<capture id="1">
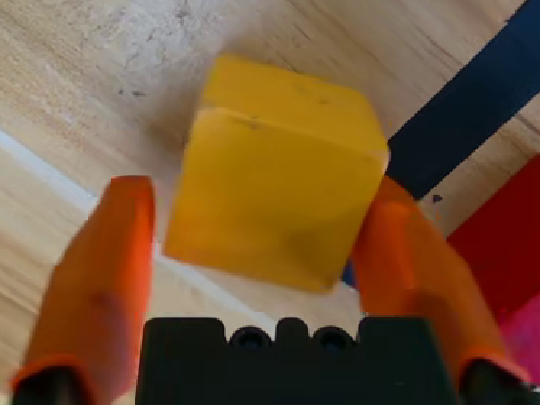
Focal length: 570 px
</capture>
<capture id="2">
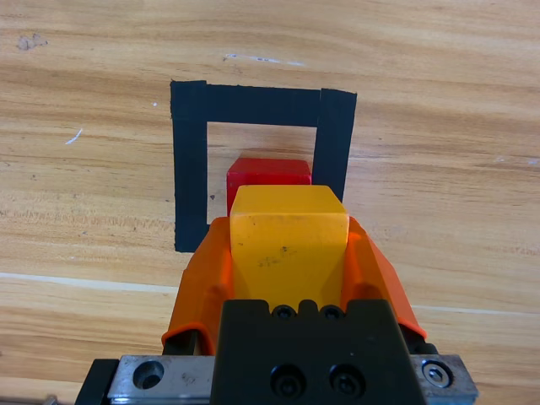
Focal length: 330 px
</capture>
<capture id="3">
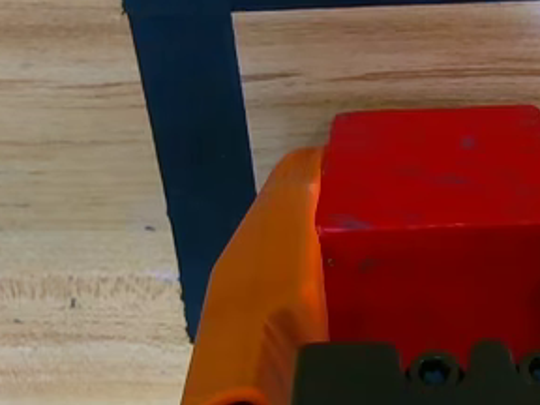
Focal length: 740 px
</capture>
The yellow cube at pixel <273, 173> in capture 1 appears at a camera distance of 11.7 cm.
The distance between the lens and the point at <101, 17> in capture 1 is 14.0 cm.
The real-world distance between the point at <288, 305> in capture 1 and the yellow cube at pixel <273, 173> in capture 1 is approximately 7.7 cm.
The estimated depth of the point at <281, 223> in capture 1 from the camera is 12.1 cm.
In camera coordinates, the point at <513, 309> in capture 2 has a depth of 21.7 cm.
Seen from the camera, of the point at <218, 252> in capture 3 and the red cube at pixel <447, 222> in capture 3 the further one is the point at <218, 252> in capture 3.
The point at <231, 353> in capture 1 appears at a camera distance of 7.4 cm.
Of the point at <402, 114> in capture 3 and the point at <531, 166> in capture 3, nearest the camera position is the point at <531, 166> in capture 3.
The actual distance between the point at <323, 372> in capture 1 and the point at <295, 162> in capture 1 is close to 5.1 cm.
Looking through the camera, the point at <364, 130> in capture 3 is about 13.1 cm away.
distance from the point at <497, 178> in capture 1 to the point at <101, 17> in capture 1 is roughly 11.5 cm
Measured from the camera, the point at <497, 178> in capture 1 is 16.2 cm away.
